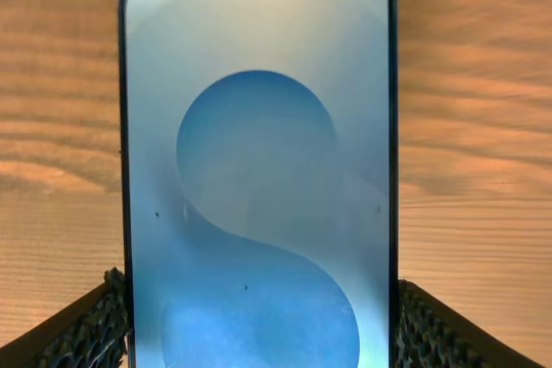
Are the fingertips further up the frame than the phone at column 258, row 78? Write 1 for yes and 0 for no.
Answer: 0
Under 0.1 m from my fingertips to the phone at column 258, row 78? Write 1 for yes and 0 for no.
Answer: 1
